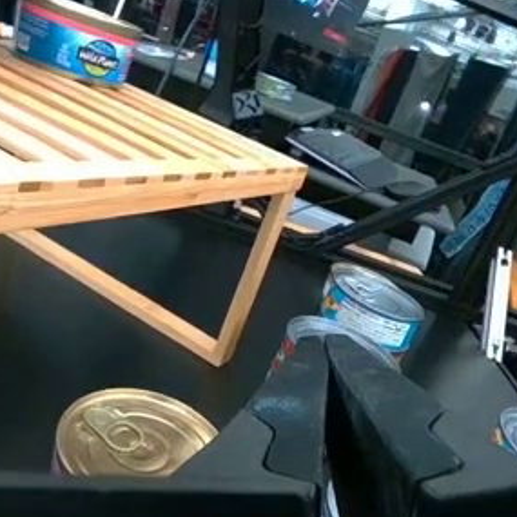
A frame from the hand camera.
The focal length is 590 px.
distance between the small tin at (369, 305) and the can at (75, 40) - 29.7 cm.
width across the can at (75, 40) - 3.8 cm.
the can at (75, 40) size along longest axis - 6.6 cm.
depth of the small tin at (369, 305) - 48.5 cm.
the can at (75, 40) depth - 32.8 cm.
